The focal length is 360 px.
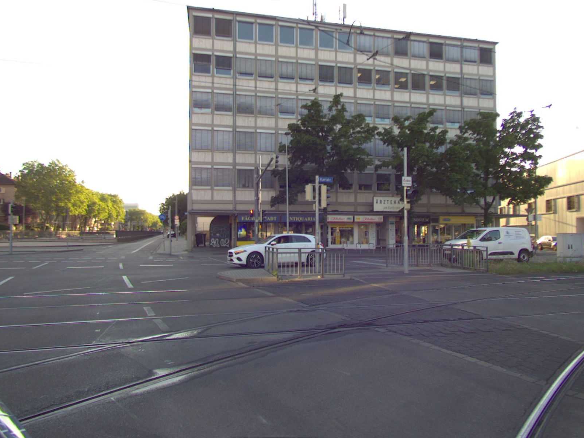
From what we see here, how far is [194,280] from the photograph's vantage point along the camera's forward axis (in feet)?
36.6

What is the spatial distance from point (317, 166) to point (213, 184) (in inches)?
356

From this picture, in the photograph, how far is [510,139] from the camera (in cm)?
2801

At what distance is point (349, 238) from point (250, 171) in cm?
1039

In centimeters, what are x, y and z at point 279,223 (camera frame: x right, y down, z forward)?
(-110, 41, 3094)

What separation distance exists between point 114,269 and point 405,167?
67.7 feet

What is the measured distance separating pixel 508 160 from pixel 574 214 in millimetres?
27643

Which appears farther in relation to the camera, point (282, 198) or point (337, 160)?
point (337, 160)

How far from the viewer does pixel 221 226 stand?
33.0 meters

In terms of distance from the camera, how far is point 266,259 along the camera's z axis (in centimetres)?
1306

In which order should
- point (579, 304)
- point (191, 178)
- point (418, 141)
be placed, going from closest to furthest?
point (579, 304)
point (418, 141)
point (191, 178)

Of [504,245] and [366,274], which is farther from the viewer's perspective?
[504,245]

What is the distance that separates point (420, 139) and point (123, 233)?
42489mm

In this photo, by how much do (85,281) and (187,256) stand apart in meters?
14.4

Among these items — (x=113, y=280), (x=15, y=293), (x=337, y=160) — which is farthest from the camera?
(x=337, y=160)

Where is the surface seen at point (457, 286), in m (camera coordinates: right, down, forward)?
(4.72, 1.88, 10.65)

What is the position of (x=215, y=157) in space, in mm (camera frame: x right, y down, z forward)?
(-6317, -4942, 29849)

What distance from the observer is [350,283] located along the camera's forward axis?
1109 cm

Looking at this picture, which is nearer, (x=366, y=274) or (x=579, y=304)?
(x=579, y=304)

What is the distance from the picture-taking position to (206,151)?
2969 cm

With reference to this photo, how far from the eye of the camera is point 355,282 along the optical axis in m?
11.1

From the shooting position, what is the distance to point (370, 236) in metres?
32.7

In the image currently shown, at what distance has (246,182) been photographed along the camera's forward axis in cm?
3069
